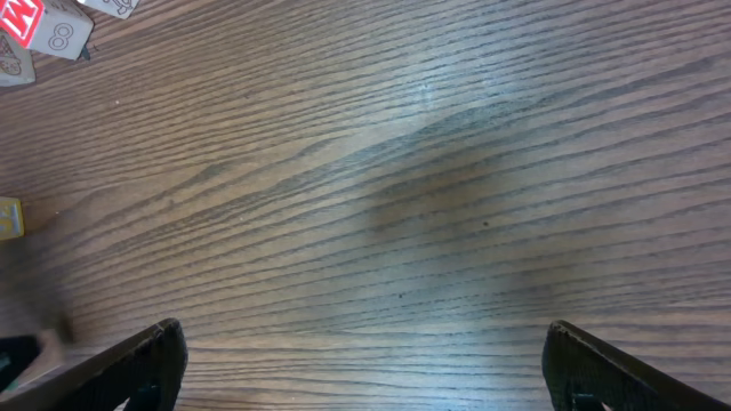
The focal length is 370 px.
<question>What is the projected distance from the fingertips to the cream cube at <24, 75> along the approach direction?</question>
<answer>approximately 196 mm</answer>
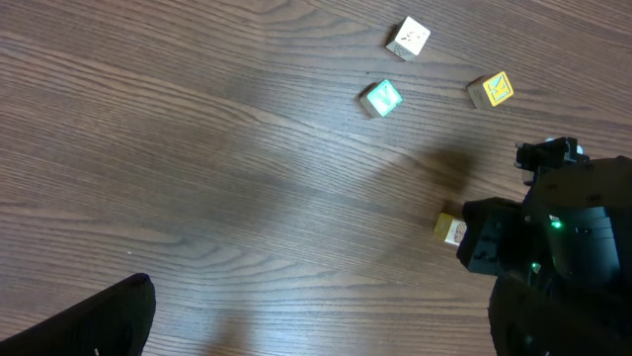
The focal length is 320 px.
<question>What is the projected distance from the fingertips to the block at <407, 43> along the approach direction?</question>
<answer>approximately 295 mm</answer>
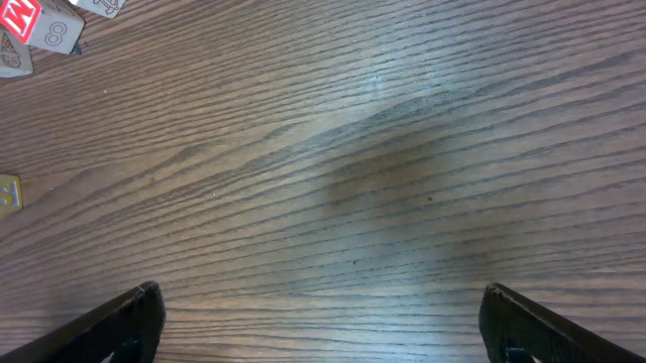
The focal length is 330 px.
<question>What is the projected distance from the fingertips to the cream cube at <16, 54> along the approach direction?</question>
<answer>approximately 200 mm</answer>
